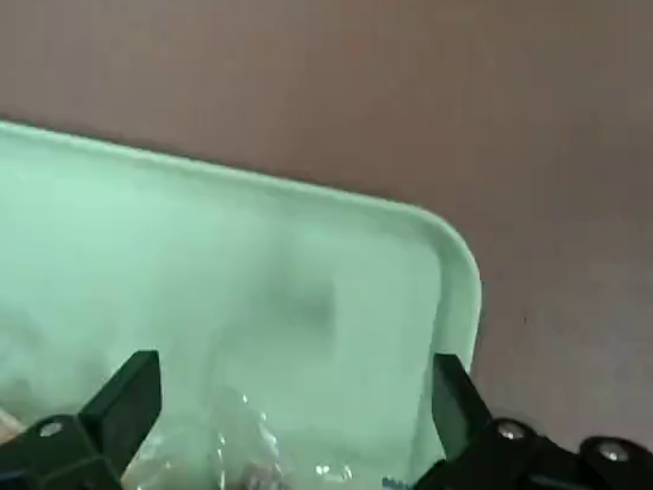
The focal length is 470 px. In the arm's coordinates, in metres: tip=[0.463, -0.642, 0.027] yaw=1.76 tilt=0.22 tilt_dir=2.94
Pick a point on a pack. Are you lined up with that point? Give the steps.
Pack: pixel (254, 469)
Going straight down, the gripper lands at: (298, 344)
Error right in the picture ≈ -0.017 m
Error up in the picture ≈ -0.048 m
Picture right, in the arm's axes = (cos(yaw), sin(yaw)) = (cos(1.76), sin(1.76)) = (-0.188, 0.982)
Picture up, in the arm's axes = (-sin(yaw), cos(yaw)) = (-0.982, -0.188)
Move = error right × picture right + error up × picture up = -0.017 × (-0.188, 0.982) + (-0.048) × (-0.982, -0.188) = (0.050, -0.008) m
Goal = tip + move = (0.463, -0.642) + (0.050, -0.008) = (0.513, -0.650) m
Length of the move = √(0.050² + (-0.008)²) = 0.051 m
Lined up (within 0.02 m)? 0.051 ≥ 0.02, so no
